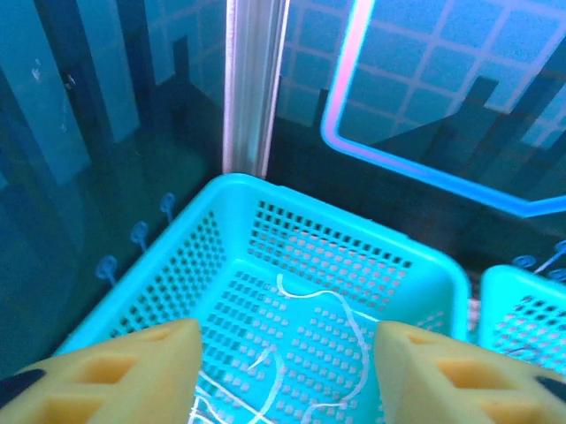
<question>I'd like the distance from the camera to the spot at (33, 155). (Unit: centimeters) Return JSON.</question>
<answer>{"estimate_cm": 16.0}</answer>
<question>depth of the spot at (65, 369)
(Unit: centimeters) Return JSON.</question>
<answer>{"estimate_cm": 6.5}</answer>
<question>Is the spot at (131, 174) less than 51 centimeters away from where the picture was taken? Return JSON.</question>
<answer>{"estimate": true}</answer>
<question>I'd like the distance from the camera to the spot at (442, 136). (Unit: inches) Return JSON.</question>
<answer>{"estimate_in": 12.2}</answer>
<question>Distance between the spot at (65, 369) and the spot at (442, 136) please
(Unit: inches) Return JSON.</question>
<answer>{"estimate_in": 12.7}</answer>
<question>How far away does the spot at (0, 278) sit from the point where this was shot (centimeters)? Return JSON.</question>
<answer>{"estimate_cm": 16.9}</answer>
